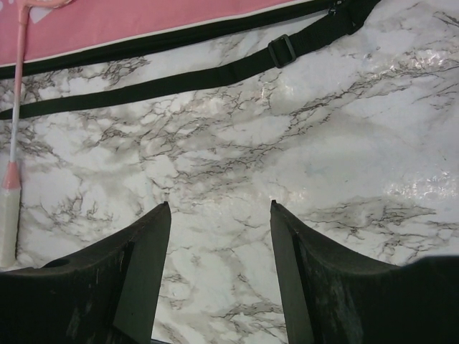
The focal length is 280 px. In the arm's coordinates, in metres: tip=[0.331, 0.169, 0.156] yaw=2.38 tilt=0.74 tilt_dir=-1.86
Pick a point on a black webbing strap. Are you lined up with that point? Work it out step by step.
Black webbing strap: at (346, 17)
Going straight down, the gripper lands at: (280, 163)
Offset right in the image ≈ 0.052 m
Offset up in the image ≈ 0.120 m
Image right, in the arm's axes = (cos(yaw), sin(yaw)) = (cos(2.38), sin(2.38)) = (-0.724, 0.690)
Image up, in the arm's axes = (-sin(yaw), cos(yaw)) = (-0.690, -0.724)
Move = offset right × image right + offset up × image up = 0.052 × (-0.724, 0.690) + 0.120 × (-0.690, -0.724) = (-0.120, -0.051) m
Goal = tip + move = (0.331, 0.169) + (-0.120, -0.051) = (0.211, 0.118) m
Distance to move = √((-0.120)² + (-0.051)²) = 0.130 m
Lined up (within 0.02 m)? 0.130 ≥ 0.02, so no
